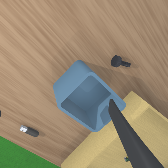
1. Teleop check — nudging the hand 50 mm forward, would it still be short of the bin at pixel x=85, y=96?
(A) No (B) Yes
(B)
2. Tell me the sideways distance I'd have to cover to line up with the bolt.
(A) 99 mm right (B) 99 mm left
(A)
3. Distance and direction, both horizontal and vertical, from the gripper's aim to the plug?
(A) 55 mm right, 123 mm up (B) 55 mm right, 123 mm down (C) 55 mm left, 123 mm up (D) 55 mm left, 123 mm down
(D)
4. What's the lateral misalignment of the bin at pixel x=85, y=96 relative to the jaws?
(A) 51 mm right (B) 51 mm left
(A)
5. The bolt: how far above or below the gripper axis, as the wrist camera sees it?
5 mm up
